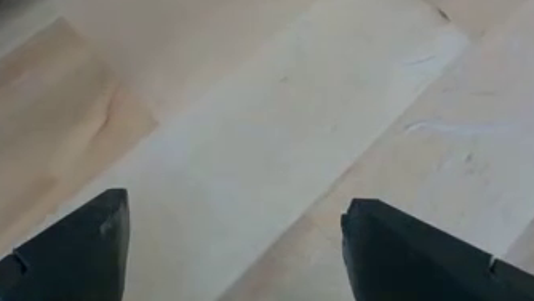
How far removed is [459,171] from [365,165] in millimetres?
28

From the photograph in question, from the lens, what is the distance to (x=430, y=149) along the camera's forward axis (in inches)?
6.22

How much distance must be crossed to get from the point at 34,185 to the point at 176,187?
0.037 meters

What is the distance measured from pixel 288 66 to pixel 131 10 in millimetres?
49

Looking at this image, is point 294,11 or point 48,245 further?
point 294,11

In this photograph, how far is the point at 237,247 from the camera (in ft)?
0.448

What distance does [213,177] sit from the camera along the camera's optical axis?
14.0 cm

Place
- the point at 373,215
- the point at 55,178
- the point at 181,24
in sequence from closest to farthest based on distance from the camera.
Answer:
the point at 373,215
the point at 55,178
the point at 181,24

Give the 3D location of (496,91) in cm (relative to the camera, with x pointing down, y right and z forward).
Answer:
(-1.8, 6.9, 16.9)

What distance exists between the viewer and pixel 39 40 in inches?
5.43

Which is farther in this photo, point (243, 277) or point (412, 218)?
point (243, 277)

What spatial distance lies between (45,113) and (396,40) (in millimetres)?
107

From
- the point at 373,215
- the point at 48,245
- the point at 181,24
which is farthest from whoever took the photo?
the point at 181,24

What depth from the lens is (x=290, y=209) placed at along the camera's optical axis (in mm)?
143

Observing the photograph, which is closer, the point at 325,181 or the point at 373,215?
the point at 373,215

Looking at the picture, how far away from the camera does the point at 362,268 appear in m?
0.100

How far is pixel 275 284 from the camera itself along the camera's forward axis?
13.6 centimetres

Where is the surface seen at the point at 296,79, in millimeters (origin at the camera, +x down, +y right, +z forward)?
(-21, 8, 154)

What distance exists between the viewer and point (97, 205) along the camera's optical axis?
9.2 centimetres

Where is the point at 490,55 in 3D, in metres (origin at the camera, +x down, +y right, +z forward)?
(-0.030, 0.069, 0.172)

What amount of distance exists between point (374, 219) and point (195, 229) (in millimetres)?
55

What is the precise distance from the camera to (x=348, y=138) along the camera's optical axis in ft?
0.501

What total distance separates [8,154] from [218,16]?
0.072m
